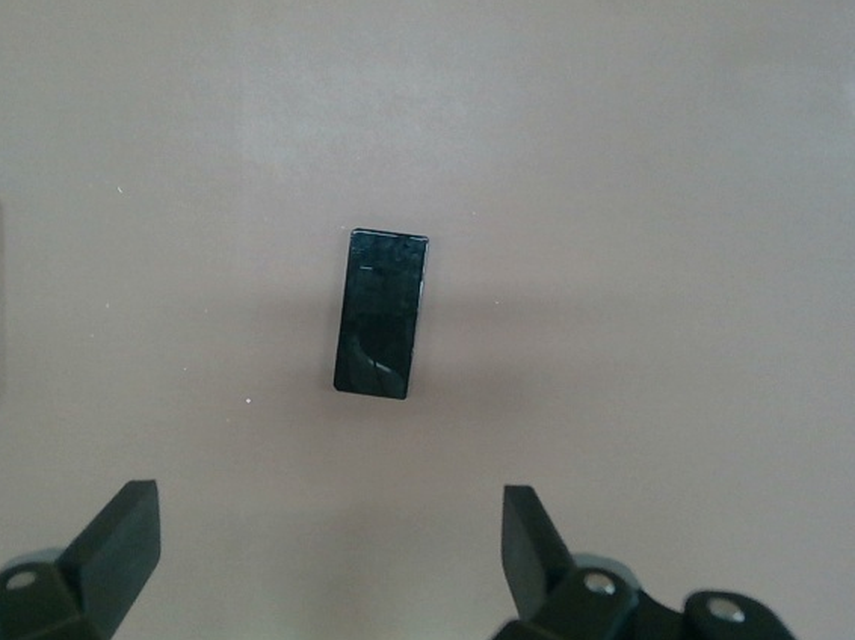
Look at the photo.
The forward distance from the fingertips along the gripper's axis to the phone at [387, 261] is 15.2 in.
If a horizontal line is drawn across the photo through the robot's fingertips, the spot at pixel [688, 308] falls above it.
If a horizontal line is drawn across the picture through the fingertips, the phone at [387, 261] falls above it.
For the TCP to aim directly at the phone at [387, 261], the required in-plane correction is 1.0 in to the right and 1.5 in up.
